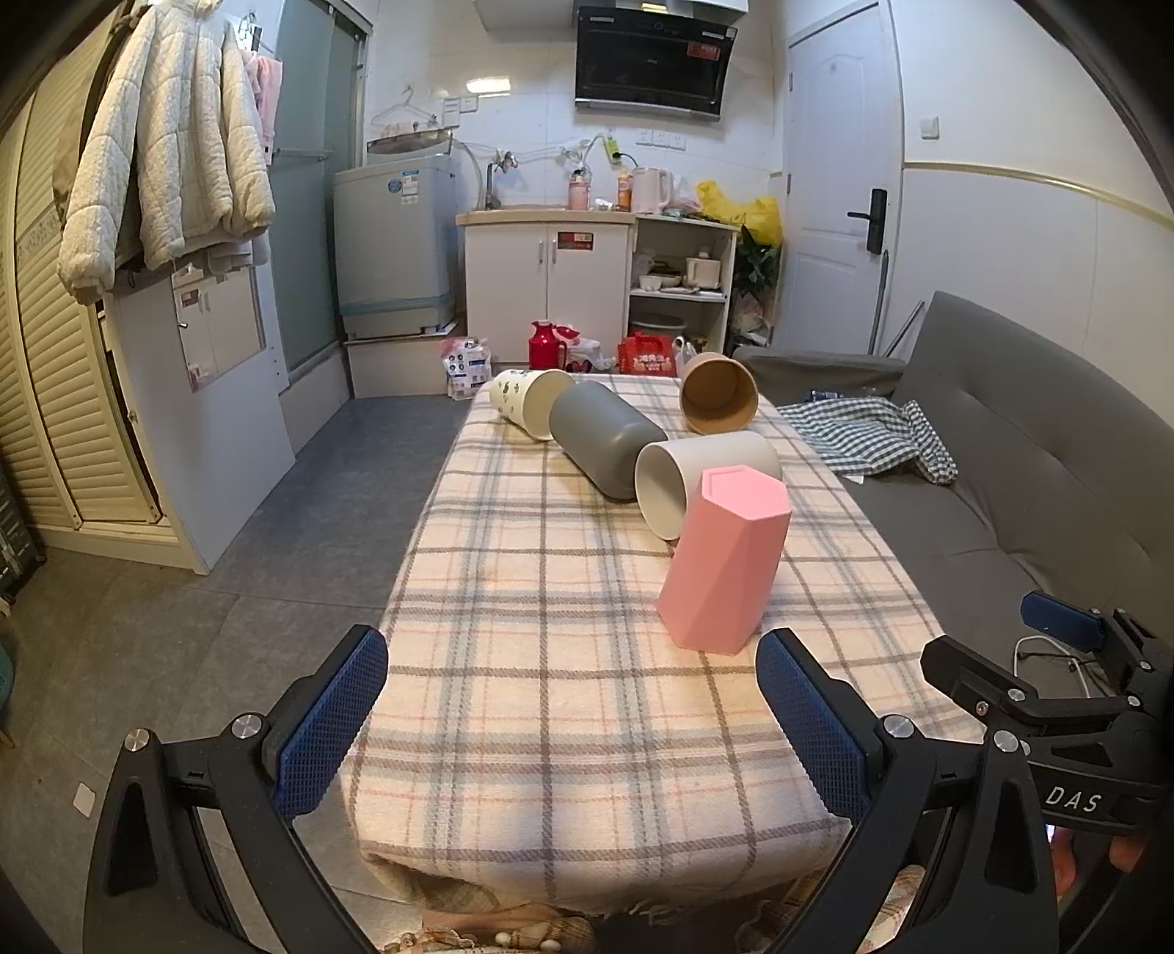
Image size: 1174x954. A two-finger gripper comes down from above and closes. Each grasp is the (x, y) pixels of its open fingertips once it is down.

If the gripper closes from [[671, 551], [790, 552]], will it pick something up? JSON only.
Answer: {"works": true}

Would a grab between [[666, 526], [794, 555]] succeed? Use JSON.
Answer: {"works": true}

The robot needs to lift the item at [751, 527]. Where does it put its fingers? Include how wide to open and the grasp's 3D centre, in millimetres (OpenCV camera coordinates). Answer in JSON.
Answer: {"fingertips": [[666, 522], [798, 563]], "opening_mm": 77, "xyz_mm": [87, 21, 232]}

